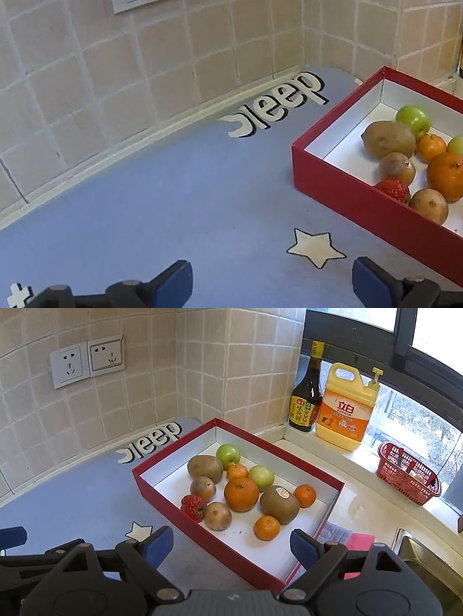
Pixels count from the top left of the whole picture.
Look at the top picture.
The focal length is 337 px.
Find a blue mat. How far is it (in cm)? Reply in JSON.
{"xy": [164, 212], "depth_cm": 37.4}
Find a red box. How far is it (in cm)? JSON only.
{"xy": [365, 215], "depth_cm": 33.0}
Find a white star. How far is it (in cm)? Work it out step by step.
Pixel: (316, 247)
Endpoints: (295, 240), (344, 258)
Apparent span = √((344 - 295)² + (258 - 240)²) = 52 px
Physical span ≈ 5.4 cm
Depth = focal length · physical span / apparent span = 337 · 5.4 / 52 = 35.0 cm
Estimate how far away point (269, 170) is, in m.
0.420
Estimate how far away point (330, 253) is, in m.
0.326
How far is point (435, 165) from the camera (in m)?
0.344
